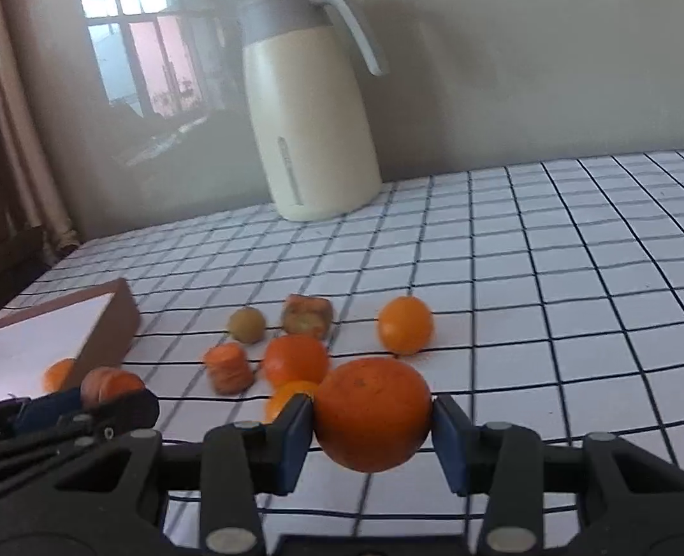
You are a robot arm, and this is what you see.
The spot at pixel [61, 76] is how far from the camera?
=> Close to 0.687 m.
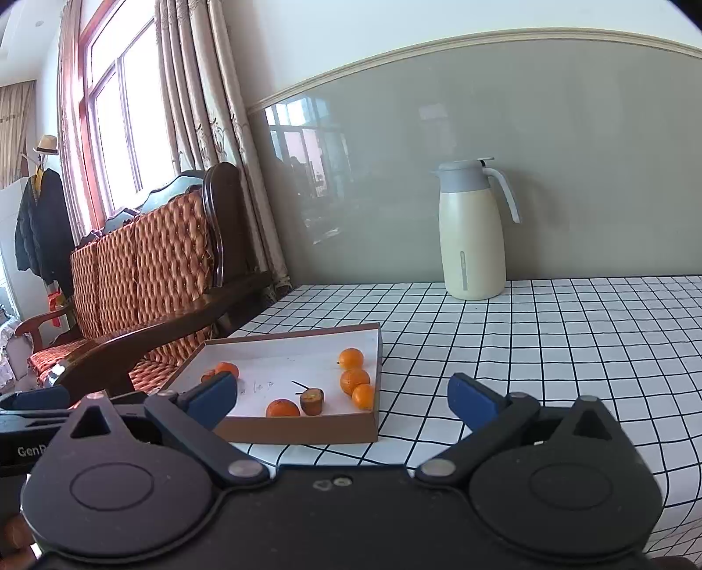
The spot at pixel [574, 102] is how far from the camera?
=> Close to 0.476 m.
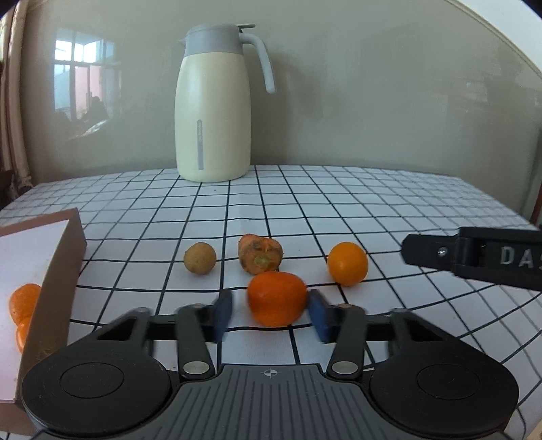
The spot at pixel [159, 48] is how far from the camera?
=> Close to 0.384 m.
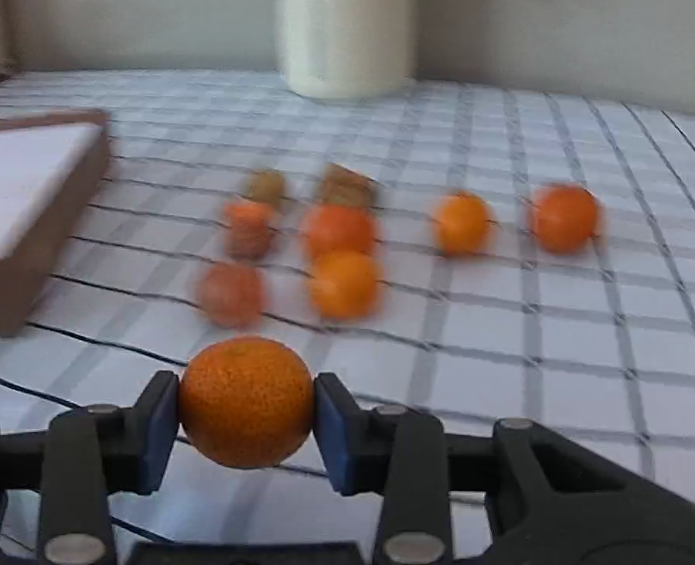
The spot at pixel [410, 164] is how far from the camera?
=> Close to 0.427 m.
